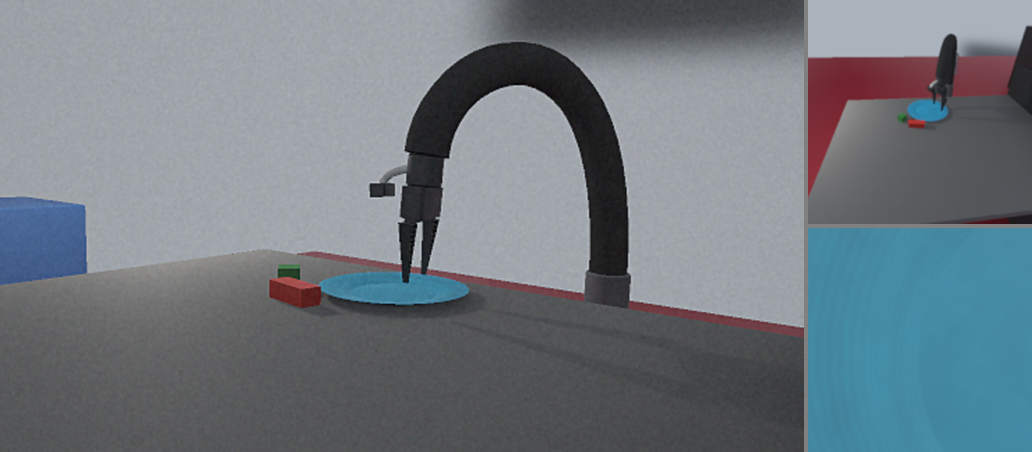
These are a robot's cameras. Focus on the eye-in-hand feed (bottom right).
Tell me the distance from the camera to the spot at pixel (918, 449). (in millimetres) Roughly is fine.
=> 170 mm
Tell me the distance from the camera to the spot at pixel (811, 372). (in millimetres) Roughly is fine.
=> 171 mm
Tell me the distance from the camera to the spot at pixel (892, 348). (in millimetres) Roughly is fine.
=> 172 mm
